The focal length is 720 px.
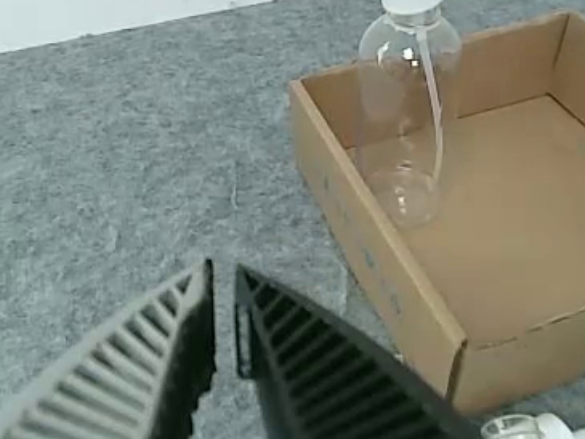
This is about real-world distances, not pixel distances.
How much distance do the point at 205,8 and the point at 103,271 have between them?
20.0 centimetres

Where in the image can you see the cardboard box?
[375,255]

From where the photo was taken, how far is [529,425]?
240 millimetres

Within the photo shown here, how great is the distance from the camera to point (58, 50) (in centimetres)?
39.5

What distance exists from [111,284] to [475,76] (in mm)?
189

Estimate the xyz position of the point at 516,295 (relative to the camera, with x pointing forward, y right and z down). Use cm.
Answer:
(28.3, 8.7, 2.9)

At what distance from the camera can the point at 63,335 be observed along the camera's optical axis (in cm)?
27.5

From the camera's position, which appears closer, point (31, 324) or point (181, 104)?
point (31, 324)

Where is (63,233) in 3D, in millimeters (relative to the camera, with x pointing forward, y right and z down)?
(307, -97, 6)

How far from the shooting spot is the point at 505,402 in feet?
0.822

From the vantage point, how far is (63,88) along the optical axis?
1.219 feet

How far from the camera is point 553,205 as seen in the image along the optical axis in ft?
1.017

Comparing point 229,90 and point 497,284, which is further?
point 229,90

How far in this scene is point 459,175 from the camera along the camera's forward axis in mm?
323

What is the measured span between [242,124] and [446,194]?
0.335 ft

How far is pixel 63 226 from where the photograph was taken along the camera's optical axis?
0.309 meters

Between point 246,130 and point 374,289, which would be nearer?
point 374,289

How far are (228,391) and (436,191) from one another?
0.411 feet
